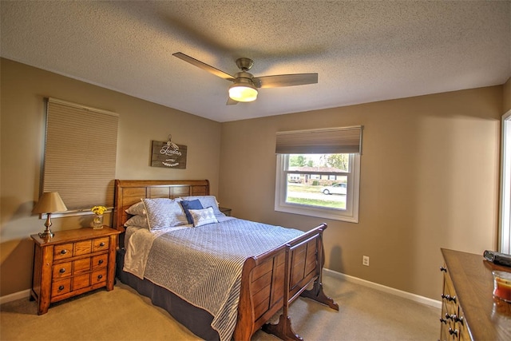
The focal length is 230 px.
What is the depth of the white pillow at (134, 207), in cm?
295.9
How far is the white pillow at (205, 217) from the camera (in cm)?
308.6
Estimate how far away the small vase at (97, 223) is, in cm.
275.2
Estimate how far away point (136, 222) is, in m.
2.89
